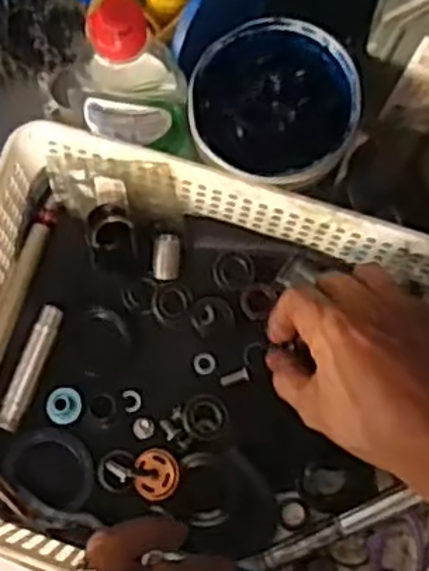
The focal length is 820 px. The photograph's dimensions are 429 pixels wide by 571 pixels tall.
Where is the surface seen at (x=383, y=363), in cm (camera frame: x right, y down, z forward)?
(8.8, 4.2, 43.9)

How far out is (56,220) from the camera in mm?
550

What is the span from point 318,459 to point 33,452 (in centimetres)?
18.4

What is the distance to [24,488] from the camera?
504 millimetres

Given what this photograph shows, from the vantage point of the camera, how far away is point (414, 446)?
0.422 metres

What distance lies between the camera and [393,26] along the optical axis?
1.571ft

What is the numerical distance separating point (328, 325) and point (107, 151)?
0.578 ft

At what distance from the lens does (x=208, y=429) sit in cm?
52.8

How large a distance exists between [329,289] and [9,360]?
8.31 inches

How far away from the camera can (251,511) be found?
51.9cm

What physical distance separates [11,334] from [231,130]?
7.85 inches

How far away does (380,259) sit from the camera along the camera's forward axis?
52.2 centimetres

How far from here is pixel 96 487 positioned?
513 millimetres

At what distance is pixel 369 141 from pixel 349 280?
0.134 metres

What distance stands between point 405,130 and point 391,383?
0.726 ft

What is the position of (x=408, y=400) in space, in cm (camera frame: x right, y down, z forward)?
(9.9, 5.9, 42.8)

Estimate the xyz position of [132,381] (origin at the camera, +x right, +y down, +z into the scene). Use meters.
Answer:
(-0.054, 0.064, 0.538)

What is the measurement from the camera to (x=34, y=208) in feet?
1.789
